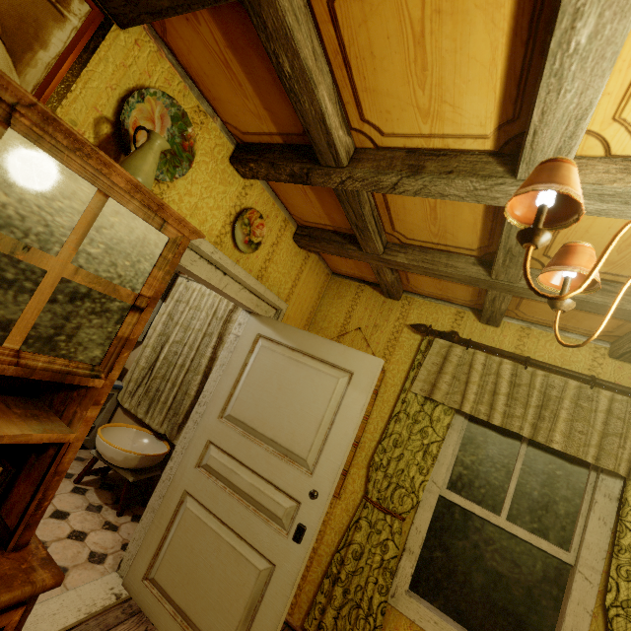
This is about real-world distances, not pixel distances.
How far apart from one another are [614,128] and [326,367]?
1.72m

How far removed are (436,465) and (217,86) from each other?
9.19ft

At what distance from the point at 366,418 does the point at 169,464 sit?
1600mm

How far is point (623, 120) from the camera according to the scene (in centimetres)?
95

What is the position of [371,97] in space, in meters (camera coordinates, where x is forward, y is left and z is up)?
(1.22, -0.22, 0.85)

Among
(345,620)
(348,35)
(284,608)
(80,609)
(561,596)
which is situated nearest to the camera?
(348,35)

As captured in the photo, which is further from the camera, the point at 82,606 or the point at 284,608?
the point at 82,606

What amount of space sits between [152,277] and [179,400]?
2.72 meters

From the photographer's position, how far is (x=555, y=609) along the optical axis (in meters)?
2.02

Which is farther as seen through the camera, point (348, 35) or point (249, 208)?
point (249, 208)

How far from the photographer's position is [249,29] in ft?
3.83

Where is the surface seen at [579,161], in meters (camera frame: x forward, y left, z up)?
(1.10, -0.92, 0.54)

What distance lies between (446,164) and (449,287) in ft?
4.63

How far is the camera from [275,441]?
6.87 ft

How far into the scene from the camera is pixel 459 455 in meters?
2.49

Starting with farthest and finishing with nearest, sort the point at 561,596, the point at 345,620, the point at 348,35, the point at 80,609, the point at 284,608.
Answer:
the point at 345,620 → the point at 561,596 → the point at 80,609 → the point at 284,608 → the point at 348,35

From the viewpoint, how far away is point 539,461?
2.29m

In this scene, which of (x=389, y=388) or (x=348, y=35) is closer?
(x=348, y=35)

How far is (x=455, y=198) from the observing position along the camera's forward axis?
137cm

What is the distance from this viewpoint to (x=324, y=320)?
127 inches

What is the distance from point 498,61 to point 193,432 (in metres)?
2.64

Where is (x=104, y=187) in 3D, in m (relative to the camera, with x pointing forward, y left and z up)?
(0.95, 0.64, 0.38)

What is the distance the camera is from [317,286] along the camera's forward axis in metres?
3.19
